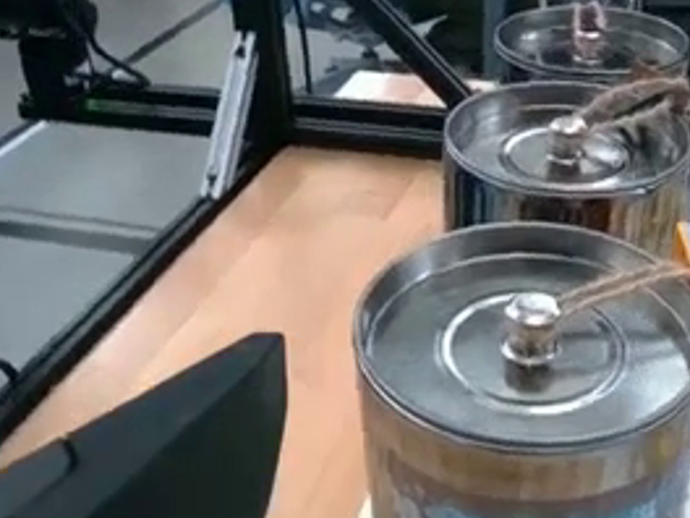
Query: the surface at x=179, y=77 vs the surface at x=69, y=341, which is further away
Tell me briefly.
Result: That's the surface at x=179, y=77.
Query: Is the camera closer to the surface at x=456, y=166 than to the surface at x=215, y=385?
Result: no
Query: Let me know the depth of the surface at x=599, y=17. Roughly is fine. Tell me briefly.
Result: Somewhere near 325 mm.
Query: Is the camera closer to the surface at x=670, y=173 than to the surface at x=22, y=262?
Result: yes
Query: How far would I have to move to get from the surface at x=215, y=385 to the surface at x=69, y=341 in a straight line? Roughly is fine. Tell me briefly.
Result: Best guess: 523 mm.
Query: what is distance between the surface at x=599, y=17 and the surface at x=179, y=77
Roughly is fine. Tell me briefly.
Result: The distance is about 2972 mm.
